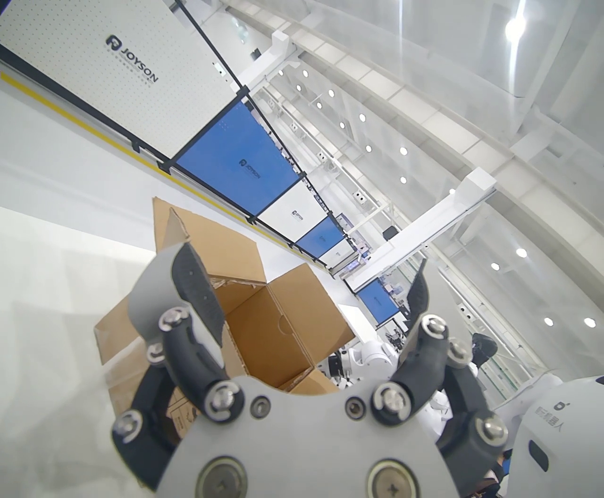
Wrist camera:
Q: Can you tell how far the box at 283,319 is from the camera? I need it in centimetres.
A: About 57.6 cm.
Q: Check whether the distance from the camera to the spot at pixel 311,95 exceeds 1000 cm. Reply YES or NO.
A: NO.
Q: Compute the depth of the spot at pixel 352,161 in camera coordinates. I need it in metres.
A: I'd estimate 7.426 m.
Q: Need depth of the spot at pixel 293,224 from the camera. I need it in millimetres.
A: 4188 mm, roughly.
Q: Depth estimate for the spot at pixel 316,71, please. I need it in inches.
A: The camera is 270.4 in from the spot at pixel 316,71.
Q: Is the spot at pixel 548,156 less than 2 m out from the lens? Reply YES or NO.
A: NO.
